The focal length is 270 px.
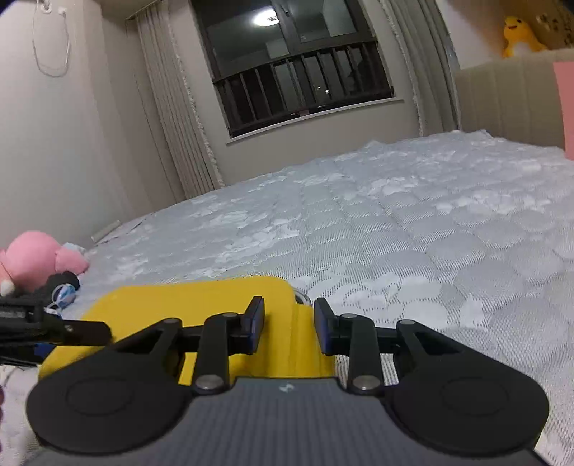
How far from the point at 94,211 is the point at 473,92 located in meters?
1.985

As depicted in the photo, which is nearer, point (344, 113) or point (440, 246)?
point (440, 246)

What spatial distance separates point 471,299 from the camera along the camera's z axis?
0.630 feet

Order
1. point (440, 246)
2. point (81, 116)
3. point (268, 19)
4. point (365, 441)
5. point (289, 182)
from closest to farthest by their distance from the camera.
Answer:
1. point (365, 441)
2. point (440, 246)
3. point (289, 182)
4. point (81, 116)
5. point (268, 19)

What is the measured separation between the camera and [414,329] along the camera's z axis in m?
0.083

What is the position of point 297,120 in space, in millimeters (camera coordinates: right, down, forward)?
(77, -932, 1878)

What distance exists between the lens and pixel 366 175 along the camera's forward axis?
665mm

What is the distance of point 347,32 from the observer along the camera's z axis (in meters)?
1.636

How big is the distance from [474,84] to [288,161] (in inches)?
56.85

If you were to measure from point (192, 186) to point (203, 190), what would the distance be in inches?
4.08

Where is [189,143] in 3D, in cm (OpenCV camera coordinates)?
(-76.6, -77.7, 189.5)

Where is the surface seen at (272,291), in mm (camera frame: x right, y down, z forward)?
(-10, 32, 174)

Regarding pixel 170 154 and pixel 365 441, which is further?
pixel 170 154

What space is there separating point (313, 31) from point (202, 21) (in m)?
0.966

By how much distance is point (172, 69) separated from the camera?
1.677m

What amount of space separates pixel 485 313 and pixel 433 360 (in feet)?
0.554

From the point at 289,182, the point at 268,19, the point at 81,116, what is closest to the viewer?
the point at 289,182

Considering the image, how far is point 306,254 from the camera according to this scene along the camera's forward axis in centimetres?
37.1

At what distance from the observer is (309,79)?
72.26 inches

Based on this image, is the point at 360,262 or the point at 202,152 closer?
the point at 360,262

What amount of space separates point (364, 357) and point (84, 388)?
7.5cm

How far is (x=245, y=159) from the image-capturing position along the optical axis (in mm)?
2011

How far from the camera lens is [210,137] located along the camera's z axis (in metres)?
1.958
